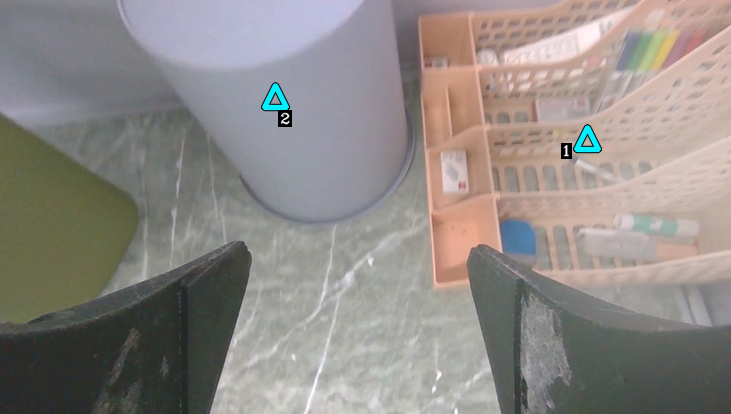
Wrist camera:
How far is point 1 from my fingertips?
39.4cm, roughly.
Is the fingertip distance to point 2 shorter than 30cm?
Yes
